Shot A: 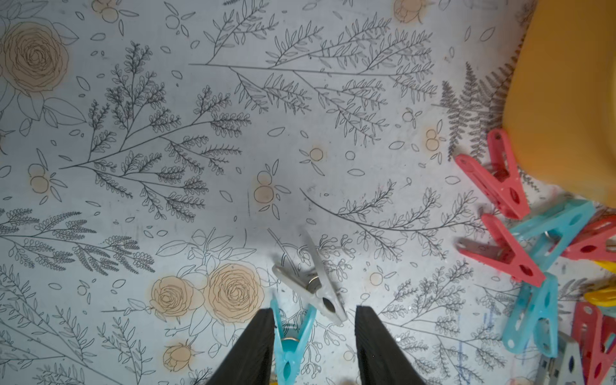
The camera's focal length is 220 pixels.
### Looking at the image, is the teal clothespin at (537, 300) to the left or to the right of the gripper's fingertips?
Right

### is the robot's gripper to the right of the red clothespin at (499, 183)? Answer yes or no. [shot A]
No

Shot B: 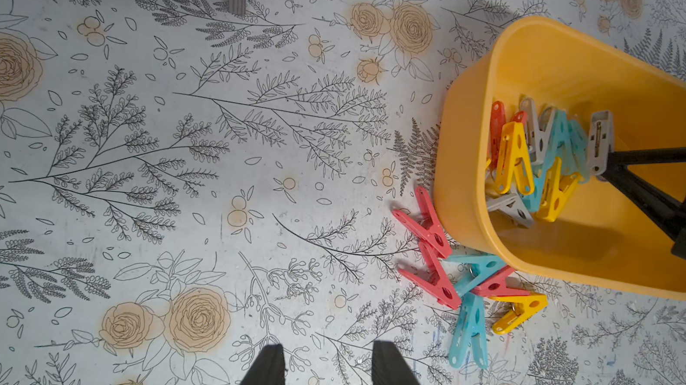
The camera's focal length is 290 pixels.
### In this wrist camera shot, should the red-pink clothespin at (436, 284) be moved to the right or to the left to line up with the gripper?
Left

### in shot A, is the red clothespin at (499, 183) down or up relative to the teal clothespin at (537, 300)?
Up

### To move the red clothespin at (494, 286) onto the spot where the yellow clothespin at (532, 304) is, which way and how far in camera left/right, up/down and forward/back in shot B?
Right 3.7 centimeters, then down 1.7 centimeters, then forward 0.7 centimeters

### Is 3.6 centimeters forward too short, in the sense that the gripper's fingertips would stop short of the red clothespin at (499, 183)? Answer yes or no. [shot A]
Yes

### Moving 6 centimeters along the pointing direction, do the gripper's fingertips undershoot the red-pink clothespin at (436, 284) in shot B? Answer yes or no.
Yes

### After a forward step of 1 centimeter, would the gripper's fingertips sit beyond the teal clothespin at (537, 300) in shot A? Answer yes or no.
No

